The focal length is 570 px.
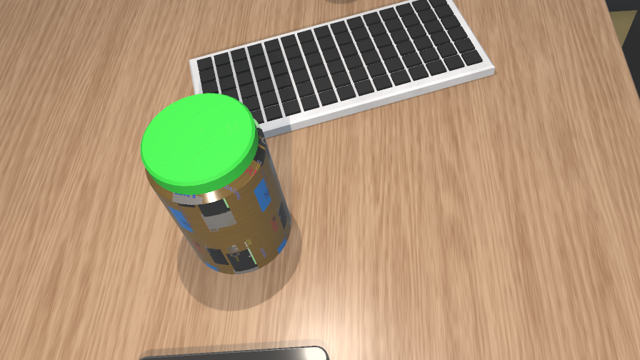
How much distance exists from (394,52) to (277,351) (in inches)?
12.80

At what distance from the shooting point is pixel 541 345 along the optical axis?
425 mm

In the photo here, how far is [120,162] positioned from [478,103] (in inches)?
14.32

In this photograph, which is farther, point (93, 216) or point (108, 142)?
point (108, 142)

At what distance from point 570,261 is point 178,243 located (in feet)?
1.098

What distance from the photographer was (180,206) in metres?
0.395

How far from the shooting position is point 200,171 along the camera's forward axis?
1.244ft

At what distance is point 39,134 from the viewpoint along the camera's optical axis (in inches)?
24.05

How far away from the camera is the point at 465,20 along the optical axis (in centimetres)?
61.2

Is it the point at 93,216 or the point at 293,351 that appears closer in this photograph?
the point at 293,351

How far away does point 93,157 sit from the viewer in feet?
1.914

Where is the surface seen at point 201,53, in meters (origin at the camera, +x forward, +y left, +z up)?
(0.651, 0.137, 0.145)

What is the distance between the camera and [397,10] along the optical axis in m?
0.628

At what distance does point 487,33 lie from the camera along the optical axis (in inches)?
24.16

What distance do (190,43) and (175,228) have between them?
0.817 feet

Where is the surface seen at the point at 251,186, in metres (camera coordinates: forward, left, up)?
(0.401, 0.048, -0.005)

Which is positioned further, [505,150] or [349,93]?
[349,93]

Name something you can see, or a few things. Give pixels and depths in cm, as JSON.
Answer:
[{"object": "keyboard", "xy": [346, 65], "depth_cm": 59.0}, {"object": "jar", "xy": [218, 181], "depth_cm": 37.9}]
